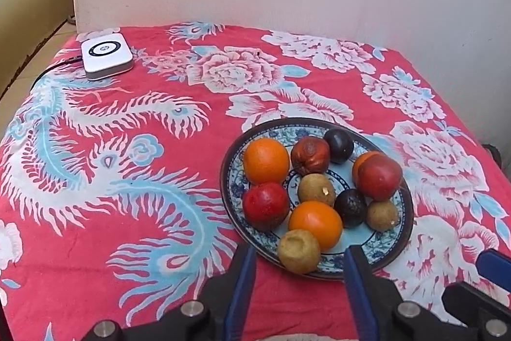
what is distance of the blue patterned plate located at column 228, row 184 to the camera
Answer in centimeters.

20.2 centimeters

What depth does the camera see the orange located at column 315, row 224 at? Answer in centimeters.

17.7 centimeters

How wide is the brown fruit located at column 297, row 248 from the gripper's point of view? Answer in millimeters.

23 millimeters

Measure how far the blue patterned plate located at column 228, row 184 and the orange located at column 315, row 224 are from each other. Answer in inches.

2.7 inches

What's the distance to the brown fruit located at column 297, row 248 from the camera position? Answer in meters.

0.157 meters

